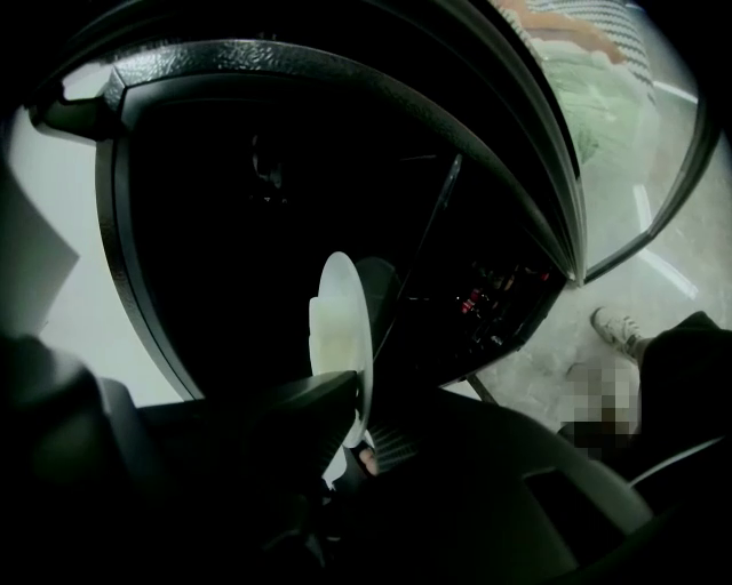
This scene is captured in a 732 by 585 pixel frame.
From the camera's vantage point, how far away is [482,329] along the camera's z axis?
498 mm

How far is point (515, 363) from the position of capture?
617 mm

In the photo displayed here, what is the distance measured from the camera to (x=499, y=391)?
65.4 cm
